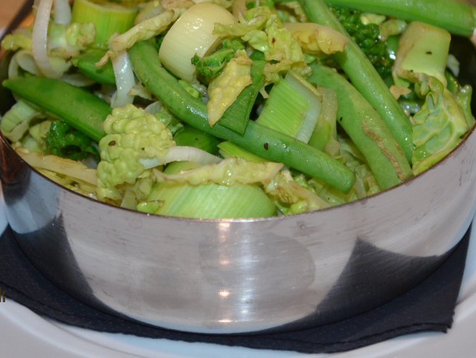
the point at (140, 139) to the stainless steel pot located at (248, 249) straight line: 45 mm
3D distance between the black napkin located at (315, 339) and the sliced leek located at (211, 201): 45 mm
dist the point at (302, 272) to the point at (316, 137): 45 mm
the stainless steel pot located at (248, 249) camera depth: 289 mm
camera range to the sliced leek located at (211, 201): 304 mm
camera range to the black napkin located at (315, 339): 308 mm
